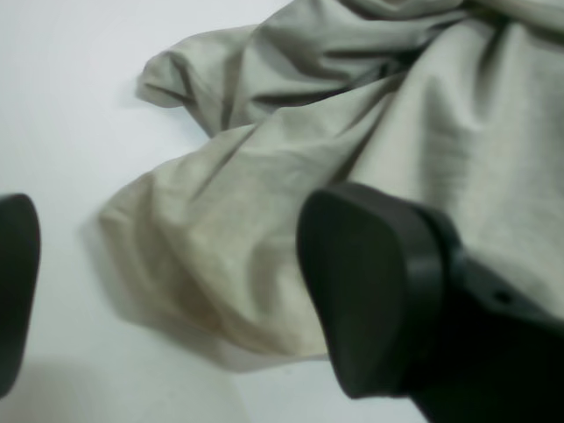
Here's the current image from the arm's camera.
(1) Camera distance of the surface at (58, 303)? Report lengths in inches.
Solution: 8.3
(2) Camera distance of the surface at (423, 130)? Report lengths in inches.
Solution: 7.6
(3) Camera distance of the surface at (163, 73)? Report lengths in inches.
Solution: 10.2
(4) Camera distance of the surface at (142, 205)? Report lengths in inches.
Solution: 8.2
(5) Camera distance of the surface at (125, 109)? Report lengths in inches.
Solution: 10.6
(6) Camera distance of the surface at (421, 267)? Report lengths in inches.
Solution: 2.9
